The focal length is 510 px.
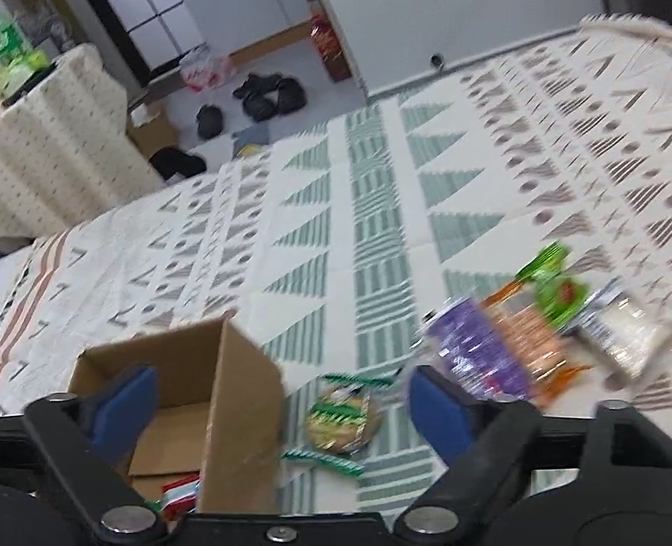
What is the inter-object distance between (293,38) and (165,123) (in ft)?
3.038

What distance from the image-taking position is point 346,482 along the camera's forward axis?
1.090 feet

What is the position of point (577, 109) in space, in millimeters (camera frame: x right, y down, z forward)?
(278, -180, 518)

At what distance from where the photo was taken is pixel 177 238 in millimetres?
691

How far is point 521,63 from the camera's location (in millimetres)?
630

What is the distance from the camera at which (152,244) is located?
2.334 feet

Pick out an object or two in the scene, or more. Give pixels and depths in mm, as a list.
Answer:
- green biscuit packet (343, 418): 349 mm
- purple packet (474, 352): 334 mm
- box (239, 400): 321 mm
- covered side table (25, 152): 869 mm

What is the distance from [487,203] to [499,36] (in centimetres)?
131.0

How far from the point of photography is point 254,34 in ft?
8.446

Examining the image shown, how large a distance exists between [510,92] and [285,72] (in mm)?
1877

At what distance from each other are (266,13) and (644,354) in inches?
105.70

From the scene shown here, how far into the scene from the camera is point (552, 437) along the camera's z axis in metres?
0.085

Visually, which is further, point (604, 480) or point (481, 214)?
point (481, 214)

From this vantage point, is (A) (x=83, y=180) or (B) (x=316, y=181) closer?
(B) (x=316, y=181)

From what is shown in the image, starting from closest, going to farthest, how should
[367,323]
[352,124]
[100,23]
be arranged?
[367,323] < [352,124] < [100,23]

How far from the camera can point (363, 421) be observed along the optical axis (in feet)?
1.121

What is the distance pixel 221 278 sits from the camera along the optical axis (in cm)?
56.8

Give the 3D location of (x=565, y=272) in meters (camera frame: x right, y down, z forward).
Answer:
(0.185, 0.001, 0.386)
